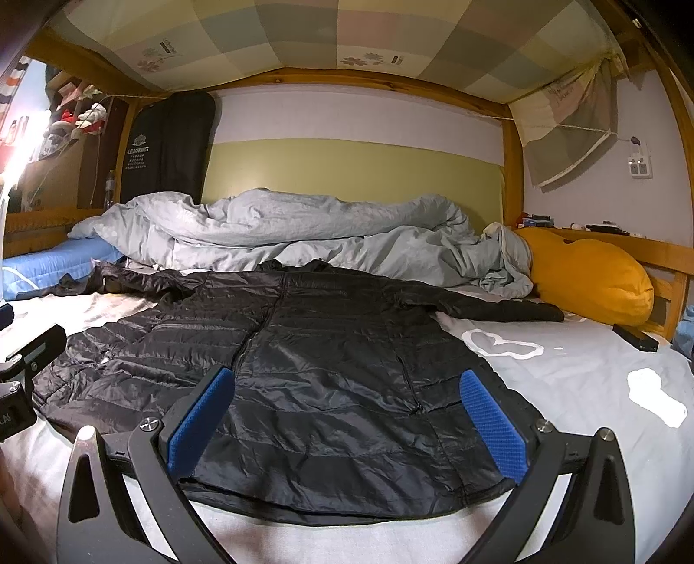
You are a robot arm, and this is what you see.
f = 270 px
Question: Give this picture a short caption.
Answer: Dark jacket laid flat on a bed

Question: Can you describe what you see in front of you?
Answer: I see a black quilted jacket spread out on a bed with a pale sheet, with a rumpled grey duvet behind it, a yellow-orange cushion to the right and a checked cloth hanging overhead.

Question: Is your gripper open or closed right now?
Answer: My gripper is open.

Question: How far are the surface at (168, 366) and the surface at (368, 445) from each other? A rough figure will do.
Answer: 21 centimetres

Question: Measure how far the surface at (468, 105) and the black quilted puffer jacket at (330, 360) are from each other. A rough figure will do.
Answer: 141 centimetres

